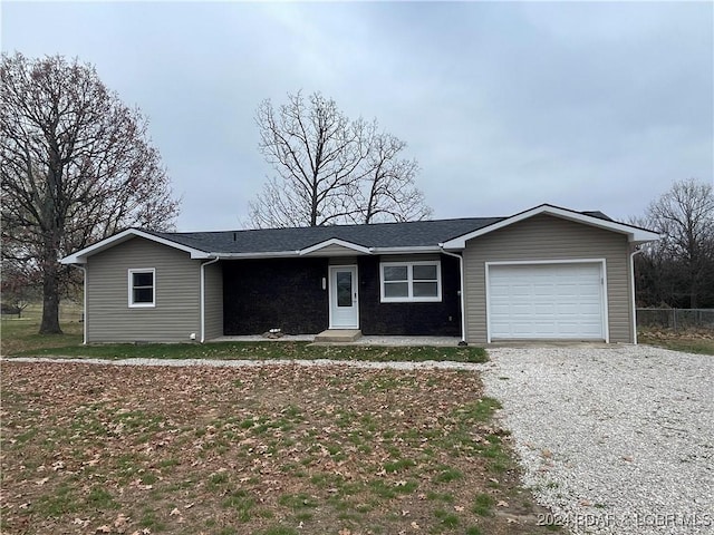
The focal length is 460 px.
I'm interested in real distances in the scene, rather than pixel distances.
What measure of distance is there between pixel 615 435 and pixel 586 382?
2788 mm

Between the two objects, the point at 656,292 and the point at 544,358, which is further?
the point at 656,292

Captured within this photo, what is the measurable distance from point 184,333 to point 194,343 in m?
0.62

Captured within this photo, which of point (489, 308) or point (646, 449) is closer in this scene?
point (646, 449)

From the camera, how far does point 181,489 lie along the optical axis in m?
4.00

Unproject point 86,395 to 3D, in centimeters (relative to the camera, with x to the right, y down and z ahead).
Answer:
(-455, 215, 782)

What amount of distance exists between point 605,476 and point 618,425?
1.73m

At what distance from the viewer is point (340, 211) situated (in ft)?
103

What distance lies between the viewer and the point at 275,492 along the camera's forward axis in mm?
3863

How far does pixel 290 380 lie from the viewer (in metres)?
8.41

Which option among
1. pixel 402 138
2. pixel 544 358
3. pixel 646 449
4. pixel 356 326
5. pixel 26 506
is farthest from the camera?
pixel 402 138

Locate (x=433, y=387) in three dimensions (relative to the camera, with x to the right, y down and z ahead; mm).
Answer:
(1249, 1960, 7594)

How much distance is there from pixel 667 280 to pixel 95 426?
23.1 metres

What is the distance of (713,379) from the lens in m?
7.88

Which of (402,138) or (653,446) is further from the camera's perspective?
(402,138)

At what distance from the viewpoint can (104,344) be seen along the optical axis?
14.4m

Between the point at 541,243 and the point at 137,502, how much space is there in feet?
35.4

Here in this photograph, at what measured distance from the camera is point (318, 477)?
13.6 feet

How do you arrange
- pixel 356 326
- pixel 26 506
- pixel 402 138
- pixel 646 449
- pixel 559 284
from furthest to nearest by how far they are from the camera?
1. pixel 402 138
2. pixel 356 326
3. pixel 559 284
4. pixel 646 449
5. pixel 26 506

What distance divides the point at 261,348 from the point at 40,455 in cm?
745

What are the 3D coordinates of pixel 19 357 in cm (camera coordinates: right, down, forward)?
(-922, 245, 1269)

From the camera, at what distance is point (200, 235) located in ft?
58.7

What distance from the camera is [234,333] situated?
50.3 feet
